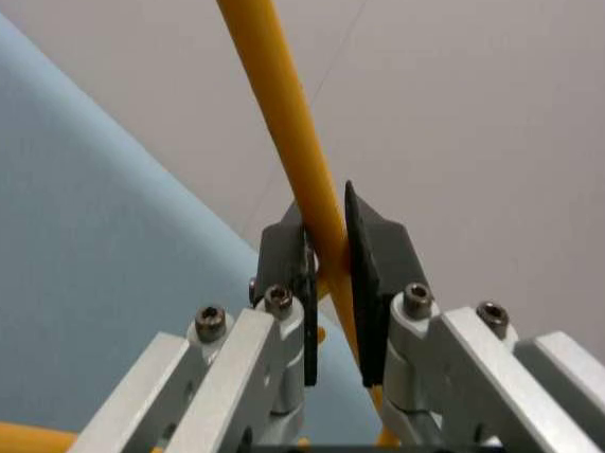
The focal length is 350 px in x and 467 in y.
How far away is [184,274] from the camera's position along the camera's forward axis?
49.8cm

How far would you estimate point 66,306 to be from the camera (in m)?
0.49

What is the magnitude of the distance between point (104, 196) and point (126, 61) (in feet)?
0.70

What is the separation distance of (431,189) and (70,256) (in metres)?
0.60

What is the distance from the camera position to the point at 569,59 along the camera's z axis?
0.63 meters

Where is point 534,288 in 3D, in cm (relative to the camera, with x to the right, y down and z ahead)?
(41.5, 8.3, 62.1)

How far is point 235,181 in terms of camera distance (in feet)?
2.05

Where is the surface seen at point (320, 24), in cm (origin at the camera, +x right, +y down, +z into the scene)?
(3.2, -27.7, 62.8)

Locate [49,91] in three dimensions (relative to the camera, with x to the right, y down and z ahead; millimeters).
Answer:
(-391, -156, 514)

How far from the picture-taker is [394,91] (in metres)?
0.63

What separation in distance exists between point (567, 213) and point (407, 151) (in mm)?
297

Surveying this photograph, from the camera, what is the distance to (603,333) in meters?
0.61

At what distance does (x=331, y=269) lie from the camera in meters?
0.12

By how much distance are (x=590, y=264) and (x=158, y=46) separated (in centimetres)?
82.9

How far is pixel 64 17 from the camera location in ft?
1.97

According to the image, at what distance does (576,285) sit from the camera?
2.031 feet

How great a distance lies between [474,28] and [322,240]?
2.171ft

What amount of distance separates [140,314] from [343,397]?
30.6 cm
